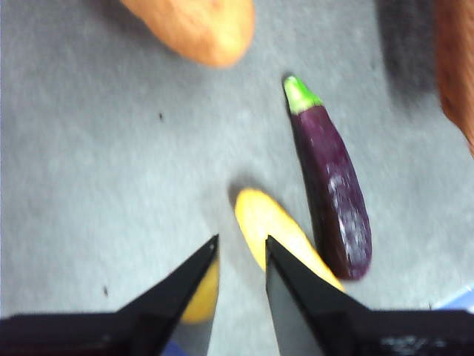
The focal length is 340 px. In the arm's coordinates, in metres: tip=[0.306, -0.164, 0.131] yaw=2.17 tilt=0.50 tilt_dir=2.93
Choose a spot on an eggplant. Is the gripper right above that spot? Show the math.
Eggplant: at (339, 219)
Going straight down, the gripper lands at: (183, 213)
Error right in the image ≈ 0.112 m
Error up in the image ≈ -0.006 m
Image right, in the arm's axes = (cos(yaw), sin(yaw)) = (cos(2.17), sin(2.17)) = (-0.564, 0.826)
Image up, in the arm's axes = (-sin(yaw), cos(yaw)) = (-0.826, -0.564)
Move = error right · image right + error up · image up = 0.112 · (-0.564, 0.826) + (-0.006) · (-0.826, -0.564) = (-0.058, 0.096) m
Goal = tip + move = (0.306, -0.164) + (-0.058, 0.096) = (0.248, -0.068) m
Distance to move = √((-0.058)² + 0.096²) = 0.112 m
Lined up (within 0.02 m)? 0.112 ≥ 0.02, so no
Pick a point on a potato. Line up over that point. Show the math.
Potato: at (209, 31)
Going straight down, the gripper lands at: (183, 213)
Error right in the image ≈ 0.005 m
Error up in the image ≈ 0.109 m
Image right, in the arm's axes = (cos(yaw), sin(yaw)) = (cos(2.17), sin(2.17)) = (-0.564, 0.826)
Image up, in the arm's axes = (-sin(yaw), cos(yaw)) = (-0.826, -0.564)
Move = error right · image right + error up · image up = 0.005 · (-0.564, 0.826) + 0.109 · (-0.826, -0.564) = (-0.093, -0.057) m
Goal = tip + move = (0.306, -0.164) + (-0.093, -0.057) = (0.213, -0.221) m
Distance to move = √((-0.093)² + (-0.057)²) = 0.109 m
Already lined up (within 0.02 m)? 0.109 ≥ 0.02, so no
